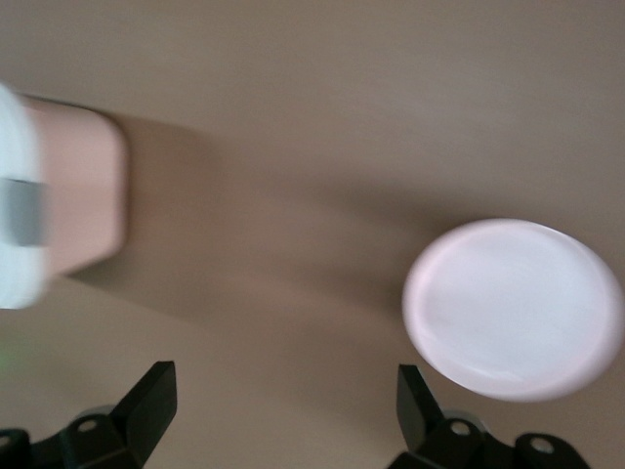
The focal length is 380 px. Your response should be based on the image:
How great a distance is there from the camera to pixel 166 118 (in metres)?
0.462

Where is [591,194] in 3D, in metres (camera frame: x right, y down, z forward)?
(0.253, -0.038, 0.342)

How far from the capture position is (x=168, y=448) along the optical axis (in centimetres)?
58.0

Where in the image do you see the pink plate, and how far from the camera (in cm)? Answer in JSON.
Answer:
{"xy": [513, 308], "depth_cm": 38.2}

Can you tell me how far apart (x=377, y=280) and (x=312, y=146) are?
0.543 ft

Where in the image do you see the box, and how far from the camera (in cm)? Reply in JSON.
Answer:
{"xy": [60, 205], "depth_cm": 39.6}

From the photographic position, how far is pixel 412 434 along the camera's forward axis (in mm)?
125

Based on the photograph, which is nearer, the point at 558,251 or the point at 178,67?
the point at 558,251

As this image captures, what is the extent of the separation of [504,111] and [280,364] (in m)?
0.382

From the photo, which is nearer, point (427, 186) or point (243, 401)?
point (427, 186)

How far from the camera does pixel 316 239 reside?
0.435 metres

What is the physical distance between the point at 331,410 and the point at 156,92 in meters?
0.450

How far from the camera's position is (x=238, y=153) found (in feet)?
1.451

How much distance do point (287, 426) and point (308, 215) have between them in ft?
0.941

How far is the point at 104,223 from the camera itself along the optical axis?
47.0 cm

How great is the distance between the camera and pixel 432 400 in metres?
0.120

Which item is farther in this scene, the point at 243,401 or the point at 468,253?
the point at 243,401

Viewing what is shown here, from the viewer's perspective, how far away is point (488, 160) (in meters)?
0.363

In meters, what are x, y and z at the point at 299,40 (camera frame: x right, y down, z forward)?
(-0.016, -0.205, 0.394)
